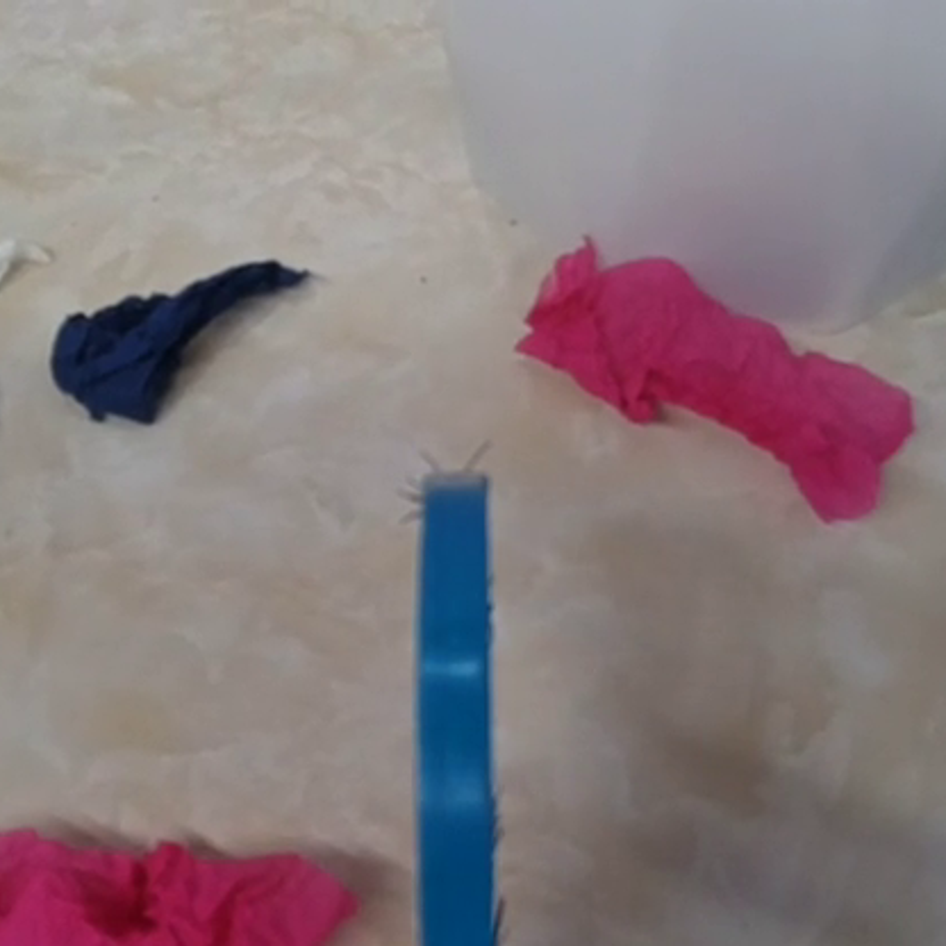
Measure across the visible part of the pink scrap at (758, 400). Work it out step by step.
True size ~ 9.5 cm
Edges: (547, 283), (881, 468)
Apparent size = sqrt((881 - 547)**2 + (468 - 283)**2) = 382 px
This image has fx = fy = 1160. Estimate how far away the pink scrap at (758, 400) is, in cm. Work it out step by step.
Distance from the camera = focal length * true size / apparent size = 1160 * 9.5 / 382 = 28.8 cm
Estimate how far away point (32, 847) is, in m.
0.229
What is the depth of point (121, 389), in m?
0.287
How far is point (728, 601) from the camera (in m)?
0.260
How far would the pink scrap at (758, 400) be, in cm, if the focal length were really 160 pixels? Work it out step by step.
Distance from the camera = focal length * true size / apparent size = 160 * 9.5 / 382 = 4.0 cm
